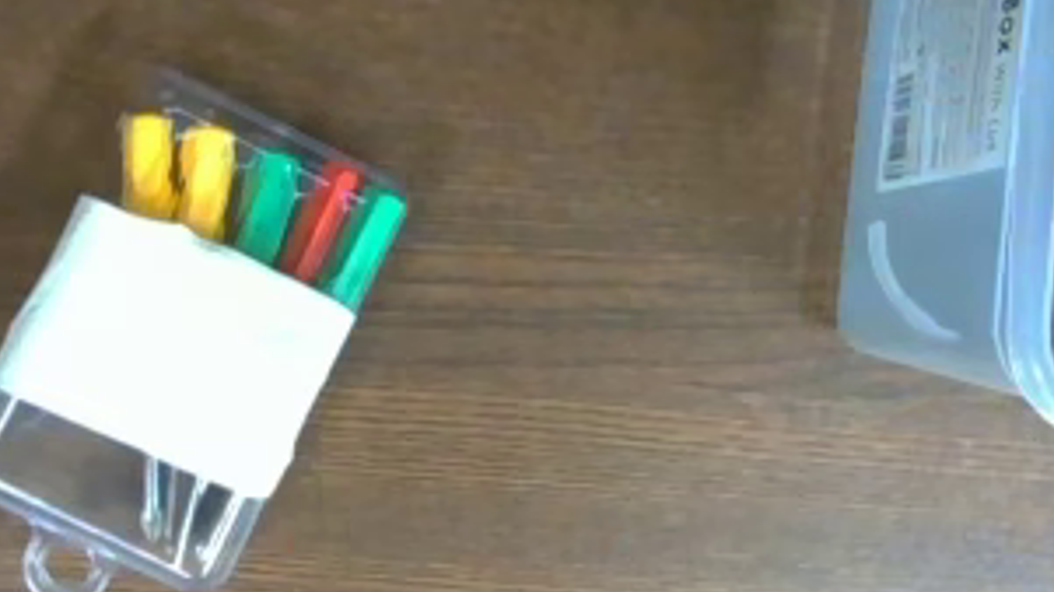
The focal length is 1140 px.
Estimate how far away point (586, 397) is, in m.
0.30
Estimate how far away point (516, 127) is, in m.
0.30
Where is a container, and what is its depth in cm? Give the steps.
Location: (176, 334)
Edge pixels: (30, 298), (297, 429)
Size in the image = √((297 - 30)² + (429 - 298)²) = 297 px
Actual size ≈ 6.8 cm
Depth = focal length × actual size / size in the image = 1140 × 6.8 / 297 = 26.1 cm
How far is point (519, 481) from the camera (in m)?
0.30
